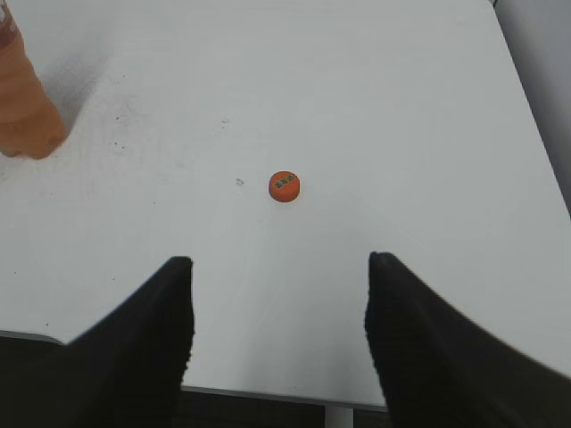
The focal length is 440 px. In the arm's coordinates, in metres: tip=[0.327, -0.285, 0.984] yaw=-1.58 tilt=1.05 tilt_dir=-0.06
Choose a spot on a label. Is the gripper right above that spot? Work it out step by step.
Label: pixel (9, 28)
Spot straight below the gripper: (247, 424)
Offset right in the picture ≈ -0.194 m
Offset up in the picture ≈ 0.253 m
Picture right, in the arm's axes = (cos(yaw), sin(yaw)) = (cos(-1.58), sin(-1.58)) = (-0.009, -1.000)
Picture up, in the arm's axes = (-sin(yaw), cos(yaw)) = (1.000, -0.009)
Move = offset right × picture right + offset up × picture up = -0.194 × (-0.009, -1.000) + 0.253 × (1.000, -0.009) = (0.255, 0.192) m
New position = tip + move = (0.327, -0.285) + (0.255, 0.192) = (0.582, -0.093) m
Length of the move = √(0.255² + 0.192²) = 0.319 m
Lined up (within 0.02 m)? 0.319 ≥ 0.02, so no
